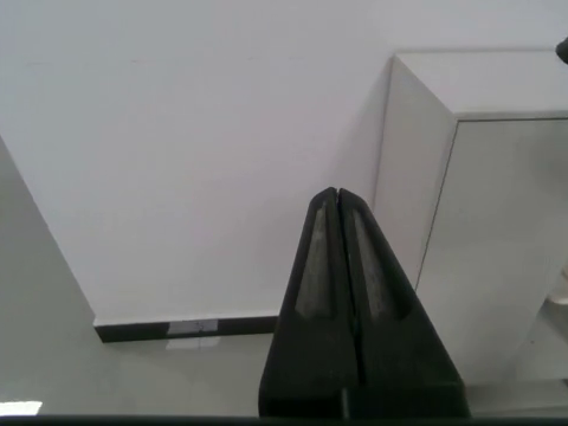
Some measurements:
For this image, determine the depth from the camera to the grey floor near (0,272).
about 1.15 m
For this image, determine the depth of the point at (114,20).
about 0.56 m
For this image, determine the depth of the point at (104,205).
about 0.75 m
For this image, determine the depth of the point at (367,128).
about 0.67 m
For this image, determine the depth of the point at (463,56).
about 0.57 m
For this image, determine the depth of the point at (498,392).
about 0.83 m
